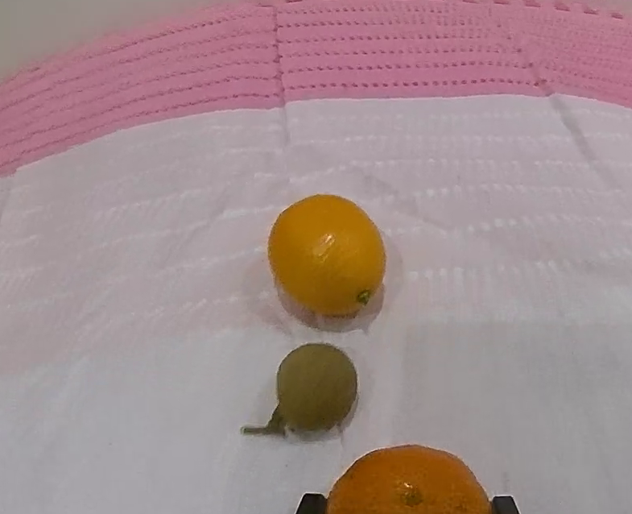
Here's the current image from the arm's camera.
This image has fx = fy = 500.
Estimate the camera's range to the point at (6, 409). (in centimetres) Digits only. 15.4
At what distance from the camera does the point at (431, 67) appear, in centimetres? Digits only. 26.6
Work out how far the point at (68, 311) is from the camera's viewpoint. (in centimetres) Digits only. 17.8
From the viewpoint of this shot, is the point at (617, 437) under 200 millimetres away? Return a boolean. True
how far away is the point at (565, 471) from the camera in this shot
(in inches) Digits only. 4.8
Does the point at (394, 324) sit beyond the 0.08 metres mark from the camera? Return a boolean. True
